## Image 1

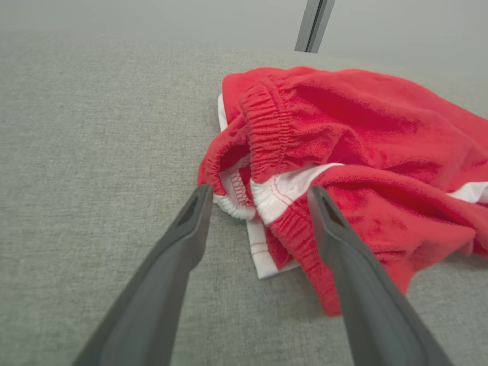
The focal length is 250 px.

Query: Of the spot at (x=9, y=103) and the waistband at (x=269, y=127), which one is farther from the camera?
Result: spot at (x=9, y=103)
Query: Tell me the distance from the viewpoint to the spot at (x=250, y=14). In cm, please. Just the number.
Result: 55.8
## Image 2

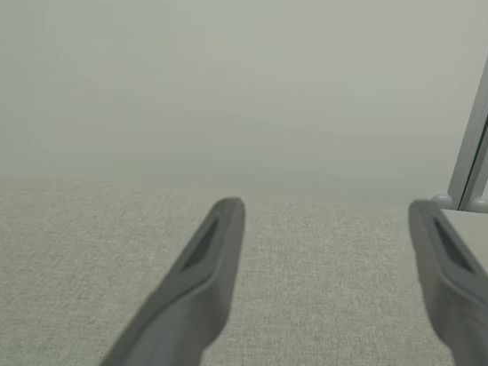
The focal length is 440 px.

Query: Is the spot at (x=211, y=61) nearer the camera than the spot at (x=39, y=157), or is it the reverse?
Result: spot at (x=211, y=61)
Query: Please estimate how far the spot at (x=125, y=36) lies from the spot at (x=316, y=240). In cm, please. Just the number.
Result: 47.9
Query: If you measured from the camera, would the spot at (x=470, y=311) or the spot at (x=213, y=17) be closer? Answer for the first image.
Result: spot at (x=470, y=311)
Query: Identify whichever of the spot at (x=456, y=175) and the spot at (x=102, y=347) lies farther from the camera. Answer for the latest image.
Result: spot at (x=456, y=175)
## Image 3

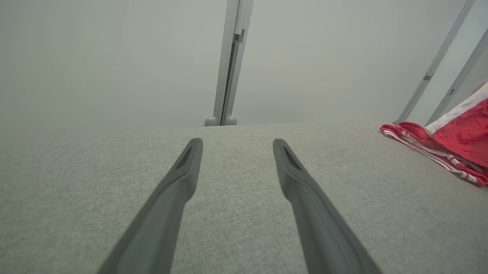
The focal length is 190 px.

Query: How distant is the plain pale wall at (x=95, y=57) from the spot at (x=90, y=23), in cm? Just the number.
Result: 6.8
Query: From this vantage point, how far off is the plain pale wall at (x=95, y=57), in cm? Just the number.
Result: 41.0
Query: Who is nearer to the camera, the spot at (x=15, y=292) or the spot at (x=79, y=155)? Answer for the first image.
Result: spot at (x=15, y=292)
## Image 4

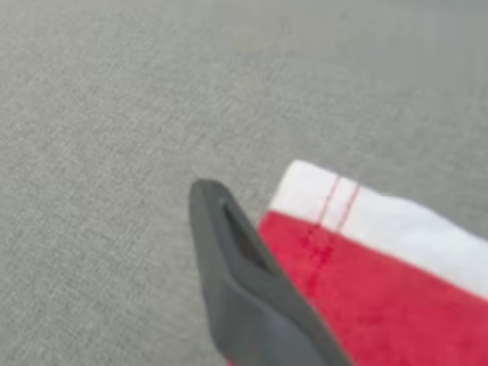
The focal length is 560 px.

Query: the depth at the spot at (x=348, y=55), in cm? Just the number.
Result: 31.1
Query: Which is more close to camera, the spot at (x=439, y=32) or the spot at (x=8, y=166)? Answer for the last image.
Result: spot at (x=8, y=166)
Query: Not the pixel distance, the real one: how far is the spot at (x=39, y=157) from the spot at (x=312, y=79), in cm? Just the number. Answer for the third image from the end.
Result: 47.5
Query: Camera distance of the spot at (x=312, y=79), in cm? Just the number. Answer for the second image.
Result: 66.7
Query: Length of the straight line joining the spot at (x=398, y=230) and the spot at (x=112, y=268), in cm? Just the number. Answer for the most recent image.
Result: 11.1
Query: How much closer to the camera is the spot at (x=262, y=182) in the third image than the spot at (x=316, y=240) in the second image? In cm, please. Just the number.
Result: 17.4
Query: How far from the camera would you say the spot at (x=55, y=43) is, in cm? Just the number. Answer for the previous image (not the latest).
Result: 36.9
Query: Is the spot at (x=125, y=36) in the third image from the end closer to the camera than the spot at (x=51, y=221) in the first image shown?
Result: No
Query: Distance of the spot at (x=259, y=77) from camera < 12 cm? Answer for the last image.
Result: No
